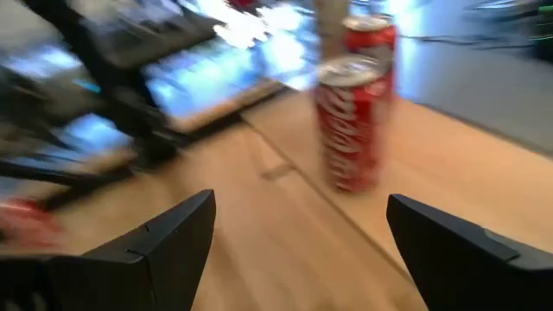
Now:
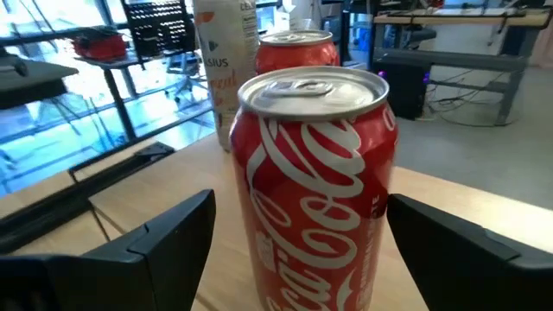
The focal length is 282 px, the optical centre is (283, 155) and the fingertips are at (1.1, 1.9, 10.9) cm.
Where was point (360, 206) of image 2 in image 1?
[356, 124]
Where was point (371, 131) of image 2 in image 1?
[360, 94]
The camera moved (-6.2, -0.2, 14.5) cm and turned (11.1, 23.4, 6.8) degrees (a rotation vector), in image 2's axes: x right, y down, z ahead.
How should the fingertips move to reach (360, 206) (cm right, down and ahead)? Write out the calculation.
Match in image 1: (356, 124)
Lens distortion: small
Corrected for the turn = (356, 124) rotated by (-11.1, -23.4, -6.8) degrees = (238, 178)
Shift in x = 238 - 360 = -122 px
Pixels from centre = 238 - 283 = -45 px
Depth = (focal length * move right - pixels from centre * move ahead) / shift = (282 * (-6.2) - (-45) * 14.5) / (-122) = (-1748.4 - (-652.5)) / (-122) = -1095.9 / (-122) = 9.0 cm
Right of the camera = (x - centre x) * depth / focal length = (360 - 283) * 9.0 / 282 = 2.5 cm
Down from the camera = (y - centre y) * depth / focal length = (206 - 155) * 9.0 / 282 = 1.6 cm
From the fingertips = (right, down, depth) - fingertips = (2.5, 1.6, 9.0) - (1.1, 1.9, 10.9) = (1.4, -0.3, -1.9) cm
If I closed now, would that point be between the fingertips? yes
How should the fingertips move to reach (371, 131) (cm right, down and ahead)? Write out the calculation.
Match in image 1: (360, 94)
Lens distortion: small
Corrected for the turn = (360, 94) rotated by (-11.1, -23.4, -6.8) degrees = (238, 149)
Shift in x = 238 - 371 = -133 px
Pixels from centre = 238 - 283 = -45 px
Depth = (focal length * move right - pixels from centre * move ahead) / shift = (282 * (-6.2) - (-45) * 14.5) / (-133) = (-1748.4 - (-652.5)) / (-133) = -1095.9 / (-133) = 8.2 cm
Right of the camera = (x - centre x) * depth / focal length = (371 - 283) * 8.2 / 282 = 2.6 cm
Down from the camera = (y - centre y) * depth / focal length = (131 - 155) * 8.2 / 282 = -0.7 cm
From the fingertips = (right, down, depth) - fingertips = (2.6, -0.7, 8.2) - (1.1, 1.9, 10.9) = (1.5, -2.6, -2.7) cm
If I closed now, would that point be between the fingertips? no
